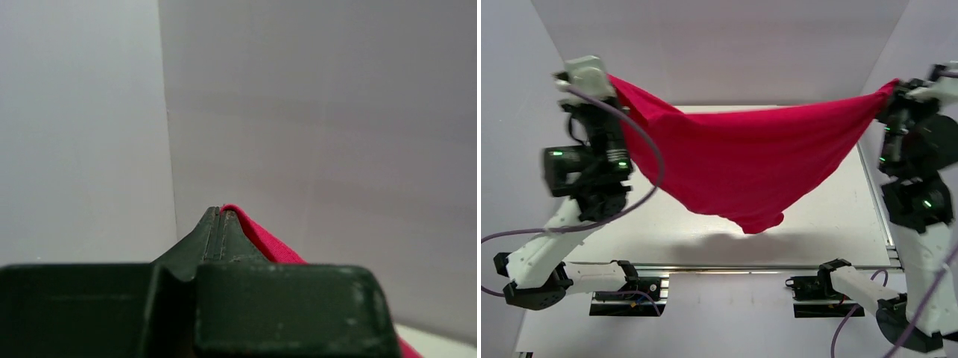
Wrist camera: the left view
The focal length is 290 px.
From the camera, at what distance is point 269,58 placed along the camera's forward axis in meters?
0.615

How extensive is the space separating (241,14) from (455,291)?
2.631 feet

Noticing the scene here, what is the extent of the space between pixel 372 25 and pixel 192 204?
60.8 centimetres

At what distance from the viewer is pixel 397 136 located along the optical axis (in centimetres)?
59.6

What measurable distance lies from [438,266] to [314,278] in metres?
0.827

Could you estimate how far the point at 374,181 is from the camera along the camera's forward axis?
2.136ft

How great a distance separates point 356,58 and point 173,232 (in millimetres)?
681

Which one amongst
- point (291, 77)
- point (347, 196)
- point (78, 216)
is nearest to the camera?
point (78, 216)

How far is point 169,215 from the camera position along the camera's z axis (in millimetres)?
868

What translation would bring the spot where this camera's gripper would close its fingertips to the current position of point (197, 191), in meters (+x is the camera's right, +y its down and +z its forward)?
(-0.095, 0.010, 0.679)

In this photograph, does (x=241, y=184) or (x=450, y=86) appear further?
(x=241, y=184)

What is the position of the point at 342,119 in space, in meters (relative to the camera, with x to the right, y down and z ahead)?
(0.233, -0.132, 0.619)

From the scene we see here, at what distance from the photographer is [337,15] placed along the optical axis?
0.541 metres

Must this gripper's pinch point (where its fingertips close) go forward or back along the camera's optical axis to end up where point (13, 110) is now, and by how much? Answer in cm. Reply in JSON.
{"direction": "forward", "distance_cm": 24.9}

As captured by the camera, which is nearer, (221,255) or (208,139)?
(221,255)

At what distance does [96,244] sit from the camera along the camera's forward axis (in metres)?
0.594

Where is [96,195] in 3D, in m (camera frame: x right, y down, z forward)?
(-0.267, 0.027, 0.570)

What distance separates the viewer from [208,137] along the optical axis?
74.2 centimetres

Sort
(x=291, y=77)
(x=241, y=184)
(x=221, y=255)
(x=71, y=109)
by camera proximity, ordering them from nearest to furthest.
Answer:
(x=221, y=255) → (x=71, y=109) → (x=291, y=77) → (x=241, y=184)

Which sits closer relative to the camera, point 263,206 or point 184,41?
point 184,41

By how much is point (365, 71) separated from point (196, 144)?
422 millimetres

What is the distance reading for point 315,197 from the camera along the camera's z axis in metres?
0.715

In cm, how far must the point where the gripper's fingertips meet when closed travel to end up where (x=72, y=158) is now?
44.7

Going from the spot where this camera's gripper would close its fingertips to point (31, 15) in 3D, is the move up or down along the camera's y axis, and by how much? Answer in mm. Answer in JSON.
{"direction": "up", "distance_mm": 248}

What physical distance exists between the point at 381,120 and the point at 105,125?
55.1 cm

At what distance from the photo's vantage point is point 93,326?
0.031 metres

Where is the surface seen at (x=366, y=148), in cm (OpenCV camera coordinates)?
(28.7, -7.1, 62.7)
